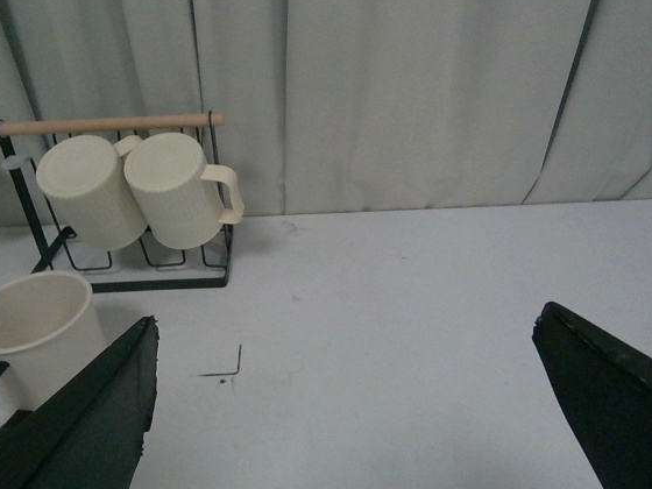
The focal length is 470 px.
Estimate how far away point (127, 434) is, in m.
0.084
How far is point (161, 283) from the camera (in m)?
0.517
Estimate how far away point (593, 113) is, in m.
0.552
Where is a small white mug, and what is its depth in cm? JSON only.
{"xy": [171, 179], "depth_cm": 41.8}
